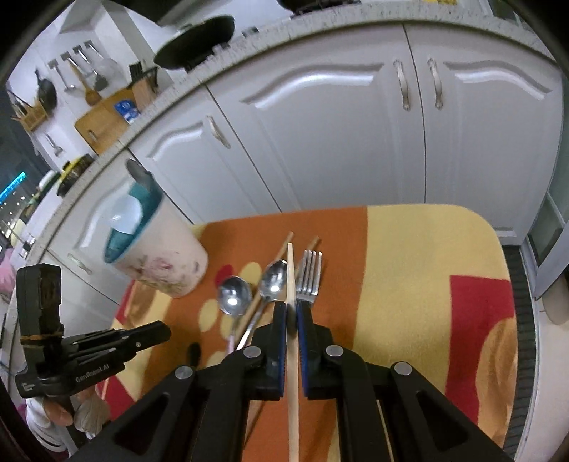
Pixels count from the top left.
Measured point to point, the surface at column 381, row 123 and the surface at column 221, row 275 are forty-three centimetres apart.
Measured point to point, the surface at column 316, row 153 and the surface at column 179, row 223 are thirty-eight centimetres apart.
Measured point to point, the surface at column 276, row 119 and the surface at column 144, row 219 are thirty-eight centimetres apart.
From the viewpoint, the surface at column 381, row 123 is farther than the surface at column 144, row 219 by approximately nineteen centimetres.
The surface at column 316, row 153 is at a depth of fifty-one centimetres.
Checking the surface at column 280, row 355 against the surface at column 179, row 223, the one with less depth is the surface at column 280, row 355.
